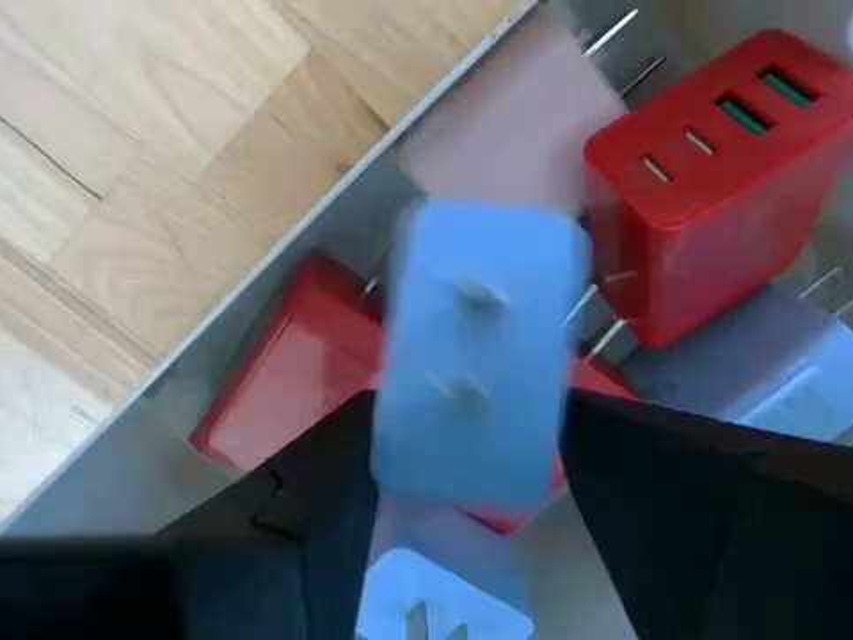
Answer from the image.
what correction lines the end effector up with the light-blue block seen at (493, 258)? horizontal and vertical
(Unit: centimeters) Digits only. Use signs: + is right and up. +0.0, +3.4
